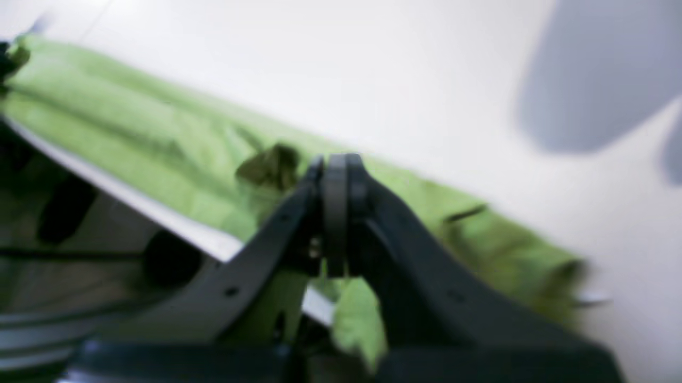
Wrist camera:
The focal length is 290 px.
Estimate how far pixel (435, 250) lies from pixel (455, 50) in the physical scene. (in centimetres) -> 22.0cm.
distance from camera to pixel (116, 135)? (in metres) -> 0.275m.
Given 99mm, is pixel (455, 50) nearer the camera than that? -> No.
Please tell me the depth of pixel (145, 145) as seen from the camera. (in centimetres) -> 26.7cm.
